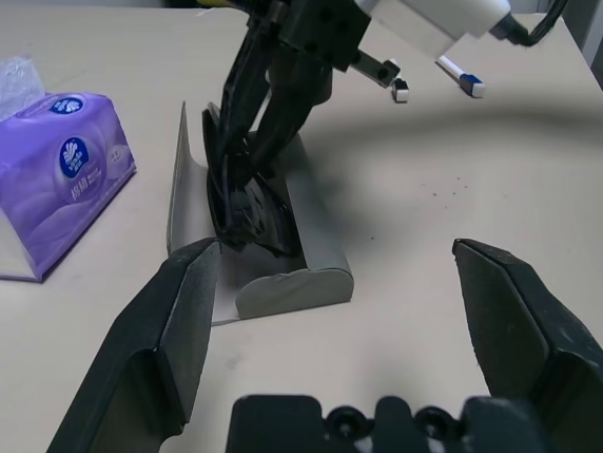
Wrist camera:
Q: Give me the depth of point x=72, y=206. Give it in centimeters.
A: 25.3 cm
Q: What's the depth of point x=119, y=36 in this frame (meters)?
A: 0.661 m
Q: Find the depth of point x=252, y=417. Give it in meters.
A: 0.060 m
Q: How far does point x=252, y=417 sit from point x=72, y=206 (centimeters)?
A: 23.8 cm
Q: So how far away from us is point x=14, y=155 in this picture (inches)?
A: 8.8 in
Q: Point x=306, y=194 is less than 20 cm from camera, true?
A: no
